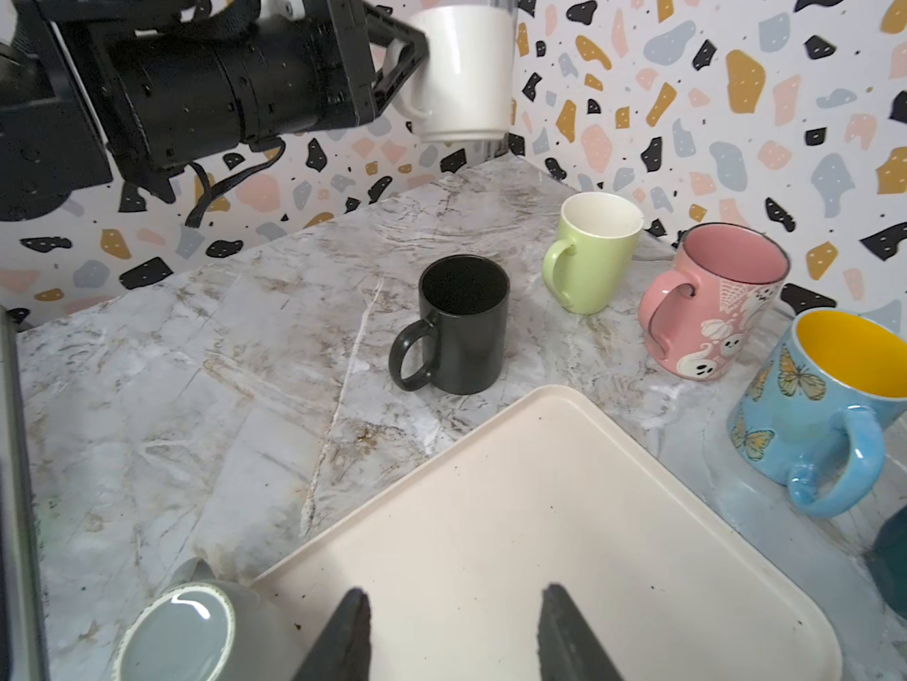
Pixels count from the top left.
The vertical direction in the picture that takes the white mug at (454,99) to the black mug at (463,281) is down.
Looking at the gripper, you'd find the black mug at (463,281) off to the right in this shot.
Compared with the tray at (545,500), the jaws are further to the left in the image.
